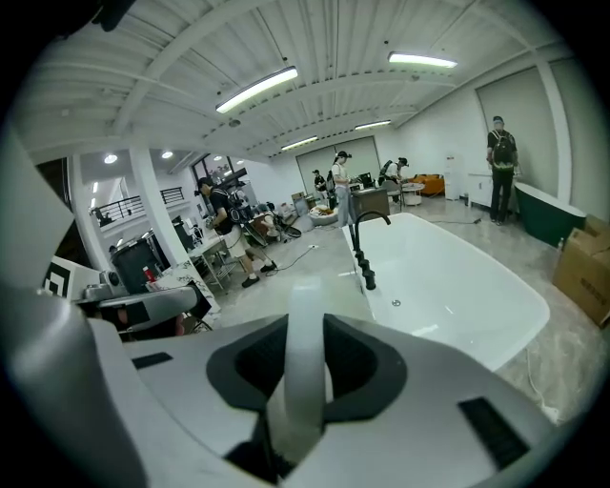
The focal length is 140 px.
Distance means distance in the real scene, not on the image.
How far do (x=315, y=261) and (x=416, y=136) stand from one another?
511.2cm

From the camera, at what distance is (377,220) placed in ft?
4.521

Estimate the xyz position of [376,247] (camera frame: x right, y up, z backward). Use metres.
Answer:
(0.700, -0.023, -1.417)

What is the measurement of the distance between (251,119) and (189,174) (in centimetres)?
697.1

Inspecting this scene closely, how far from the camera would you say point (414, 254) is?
1.199 meters

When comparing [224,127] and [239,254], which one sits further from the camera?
[224,127]

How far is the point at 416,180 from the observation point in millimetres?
3780

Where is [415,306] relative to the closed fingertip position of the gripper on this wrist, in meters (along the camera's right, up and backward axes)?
(0.779, -0.392, -0.752)

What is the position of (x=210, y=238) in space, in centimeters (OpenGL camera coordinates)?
(-189.1, 12.3, -244.9)

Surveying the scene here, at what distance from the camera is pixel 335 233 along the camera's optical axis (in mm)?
3041

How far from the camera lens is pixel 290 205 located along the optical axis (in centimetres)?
634.0

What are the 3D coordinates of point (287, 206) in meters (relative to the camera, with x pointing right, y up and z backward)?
(-0.957, 1.744, -6.299)

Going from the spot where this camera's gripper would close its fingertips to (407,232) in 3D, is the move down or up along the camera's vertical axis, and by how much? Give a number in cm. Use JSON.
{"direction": "up", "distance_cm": 18.4}

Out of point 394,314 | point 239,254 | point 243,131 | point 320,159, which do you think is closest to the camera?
point 394,314

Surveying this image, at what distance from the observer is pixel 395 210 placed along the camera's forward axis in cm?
328.8

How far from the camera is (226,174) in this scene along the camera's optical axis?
6.326 meters

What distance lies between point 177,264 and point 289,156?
18.960 ft

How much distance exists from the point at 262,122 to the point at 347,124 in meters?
2.941

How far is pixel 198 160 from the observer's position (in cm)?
594.5

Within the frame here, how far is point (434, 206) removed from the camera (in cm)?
276.5

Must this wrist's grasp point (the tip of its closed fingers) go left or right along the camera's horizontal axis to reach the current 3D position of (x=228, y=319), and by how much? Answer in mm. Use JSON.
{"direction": "left", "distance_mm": 948}

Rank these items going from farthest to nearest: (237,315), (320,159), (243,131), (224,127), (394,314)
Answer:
(320,159), (243,131), (224,127), (237,315), (394,314)

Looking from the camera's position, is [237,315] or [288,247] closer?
[237,315]

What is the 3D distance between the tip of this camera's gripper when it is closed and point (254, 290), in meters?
2.050

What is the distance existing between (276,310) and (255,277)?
0.813 meters

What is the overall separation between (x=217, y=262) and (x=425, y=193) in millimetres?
5762

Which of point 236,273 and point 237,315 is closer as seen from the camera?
point 237,315
